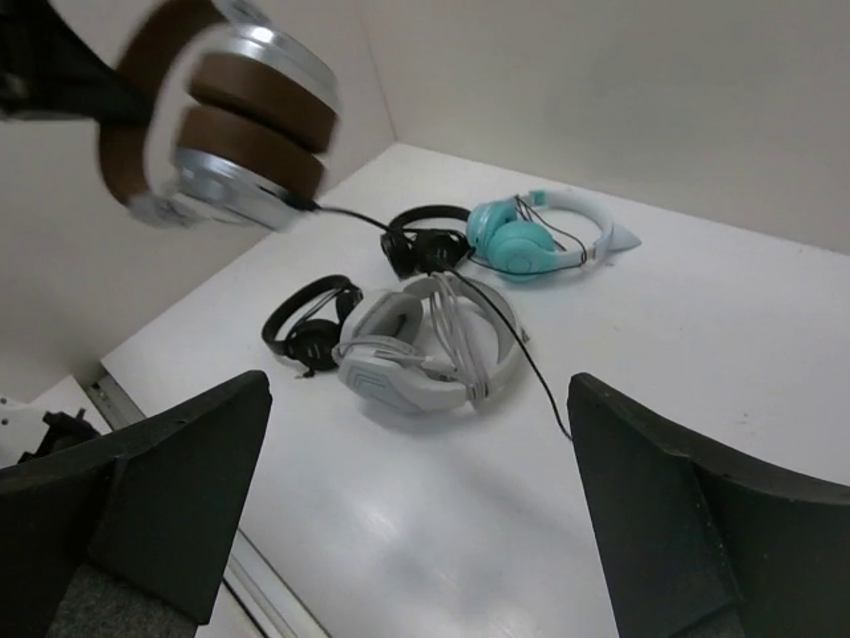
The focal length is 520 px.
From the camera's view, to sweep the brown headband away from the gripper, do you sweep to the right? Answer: No.
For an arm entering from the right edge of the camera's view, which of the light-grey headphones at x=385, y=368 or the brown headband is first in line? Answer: The light-grey headphones.
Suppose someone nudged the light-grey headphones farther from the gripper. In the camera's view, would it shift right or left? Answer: Left.
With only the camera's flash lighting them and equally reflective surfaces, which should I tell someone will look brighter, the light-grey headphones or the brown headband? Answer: The brown headband.
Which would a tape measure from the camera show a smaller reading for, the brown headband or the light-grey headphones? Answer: The brown headband.
